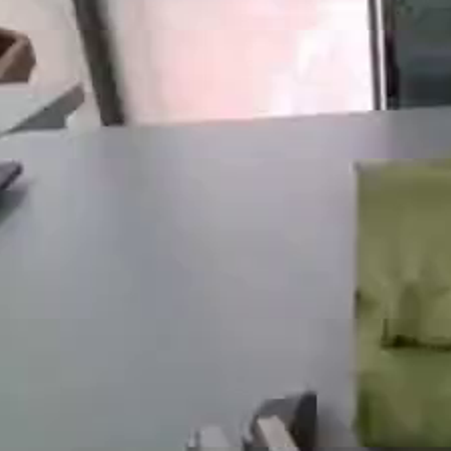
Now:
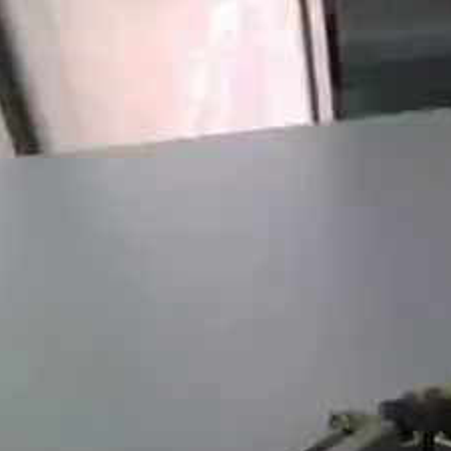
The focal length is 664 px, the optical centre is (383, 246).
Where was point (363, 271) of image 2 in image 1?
[364, 217]
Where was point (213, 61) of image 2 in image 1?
[289, 75]
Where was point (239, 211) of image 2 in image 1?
[274, 172]
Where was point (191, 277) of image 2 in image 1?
[226, 213]
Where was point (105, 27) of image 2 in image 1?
[195, 40]
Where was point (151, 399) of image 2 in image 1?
[180, 286]
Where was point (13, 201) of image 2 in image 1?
[96, 157]
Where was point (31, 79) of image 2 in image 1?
[126, 84]
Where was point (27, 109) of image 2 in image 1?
[120, 111]
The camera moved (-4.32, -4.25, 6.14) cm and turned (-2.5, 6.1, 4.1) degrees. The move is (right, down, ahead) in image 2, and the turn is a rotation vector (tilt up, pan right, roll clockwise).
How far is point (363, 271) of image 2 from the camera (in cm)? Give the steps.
Match in image 1: (364, 217)
Lens distortion: small
With the camera's turn undone = (364, 217) rotated by (2.5, -6.1, -4.1) degrees = (290, 192)
Disparity in y = 192 - 271 = -79 px
Pixels from centre = 192 - 246 = -54 px
Depth = (focal length * move down - pixels from centre * move ahead) / disparity = (664 * (-4.25) - (-54) * 6.14) / (-79) = (-2822 - (-331.56)) / (-79) = -2490.44 / (-79) = 31.5 cm
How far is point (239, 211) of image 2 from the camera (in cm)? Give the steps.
Match in image 1: (274, 172)
Lens distortion: small
With the camera's turn undone = (274, 172) rotated by (2.5, -6.1, -4.1) degrees = (193, 151)
Disparity in y = 151 - 211 = -60 px
Pixels from centre = 151 - 246 = -95 px
Depth = (focal length * move down - pixels from centre * move ahead) / disparity = (664 * (-4.25) - (-95) * 6.14) / (-60) = (-2822 - (-583.3)) / (-60) = -2238.7 / (-60) = 37.3 cm
